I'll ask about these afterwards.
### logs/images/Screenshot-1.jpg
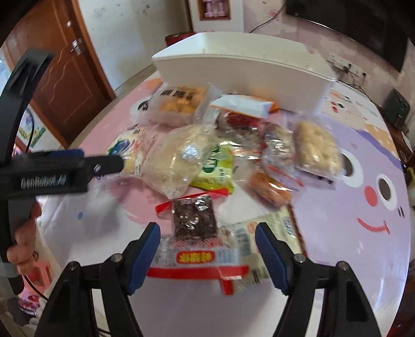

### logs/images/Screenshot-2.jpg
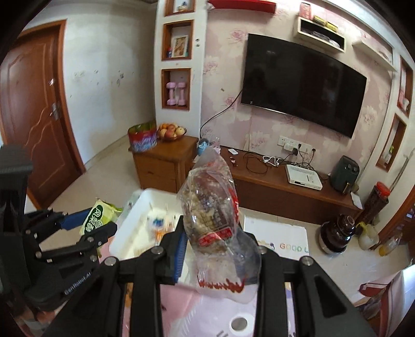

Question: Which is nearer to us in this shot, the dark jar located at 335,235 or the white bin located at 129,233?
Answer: white bin

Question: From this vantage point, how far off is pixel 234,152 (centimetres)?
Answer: 145.5

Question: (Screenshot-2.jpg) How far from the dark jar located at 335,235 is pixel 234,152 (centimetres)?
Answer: 119.8

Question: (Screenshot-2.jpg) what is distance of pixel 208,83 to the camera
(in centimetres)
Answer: 121.3

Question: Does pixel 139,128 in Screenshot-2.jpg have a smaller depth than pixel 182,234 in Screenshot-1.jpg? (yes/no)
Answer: no

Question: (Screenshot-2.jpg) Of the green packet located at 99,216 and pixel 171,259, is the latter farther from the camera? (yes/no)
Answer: no

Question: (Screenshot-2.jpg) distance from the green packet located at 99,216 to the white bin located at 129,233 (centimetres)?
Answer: 28.3

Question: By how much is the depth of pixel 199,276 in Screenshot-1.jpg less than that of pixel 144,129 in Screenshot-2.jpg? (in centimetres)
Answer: 114.4

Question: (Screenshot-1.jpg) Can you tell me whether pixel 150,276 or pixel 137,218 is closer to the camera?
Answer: pixel 150,276

